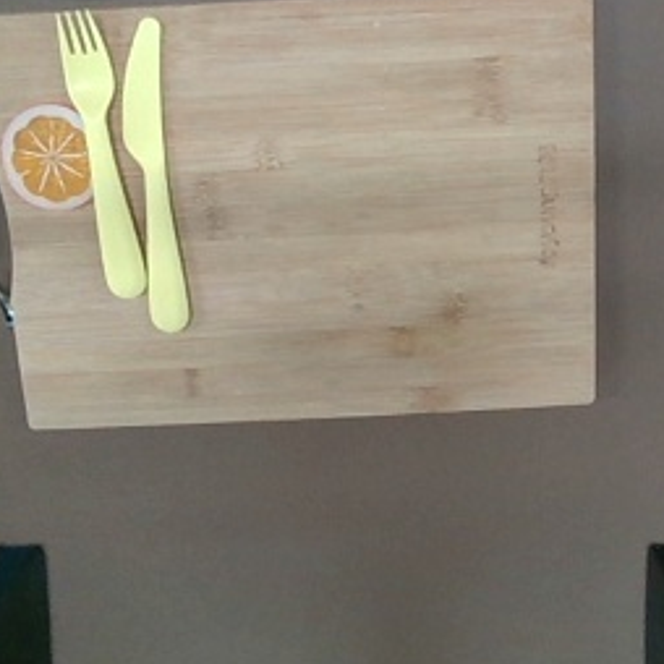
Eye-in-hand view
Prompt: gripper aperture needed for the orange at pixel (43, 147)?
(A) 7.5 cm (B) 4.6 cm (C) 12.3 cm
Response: (B)

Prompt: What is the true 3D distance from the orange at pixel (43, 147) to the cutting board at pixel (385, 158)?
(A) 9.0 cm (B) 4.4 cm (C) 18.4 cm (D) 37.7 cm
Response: (C)

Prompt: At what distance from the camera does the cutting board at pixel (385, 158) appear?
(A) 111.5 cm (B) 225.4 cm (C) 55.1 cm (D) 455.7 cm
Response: (C)

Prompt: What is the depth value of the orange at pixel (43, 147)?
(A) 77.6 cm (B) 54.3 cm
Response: (B)

